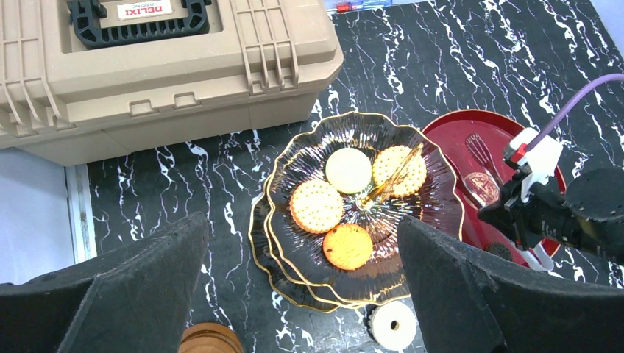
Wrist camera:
1. Which vertical rule-of-thirds line is the red tray near [449, 129] farther from: right or left?
1: right 2: left
2: left
2. With x growing to the right, is centre_x minus the red tray near [449, 129]'s x greater than zero?
1: no 2: yes
1: no
